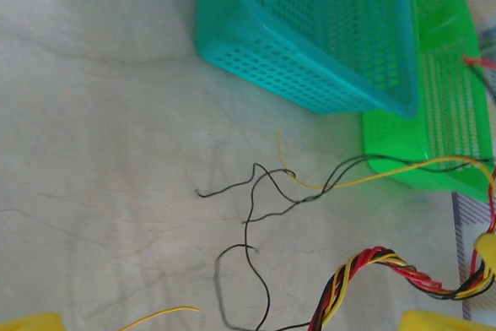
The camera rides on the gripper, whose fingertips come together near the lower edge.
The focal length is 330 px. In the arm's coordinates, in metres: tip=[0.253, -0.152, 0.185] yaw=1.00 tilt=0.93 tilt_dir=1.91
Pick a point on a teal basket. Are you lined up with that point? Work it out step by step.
Teal basket: pixel (323, 58)
Where the gripper would land if it went straight down: (70, 302)
Error right in the picture ~ 0.138 m
Error up in the picture ~ 0.181 m
Picture right, in the arm's axes = (cos(yaw), sin(yaw)) = (cos(1.00), sin(1.00)) = (0.540, 0.841)
Picture up, in the arm's axes = (-sin(yaw), cos(yaw)) = (-0.841, 0.540)
Move = error right * picture right + error up * picture up = 0.138 * (0.540, 0.841) + 0.181 * (-0.841, 0.540) = (-0.078, 0.214) m
New position = tip + move = (0.253, -0.152) + (-0.078, 0.214) = (0.175, 0.062) m
Length of the move = sqrt((-0.078)**2 + 0.214**2) = 0.228 m
Lined up (within 0.02 m)? 0.228 >= 0.02, so no
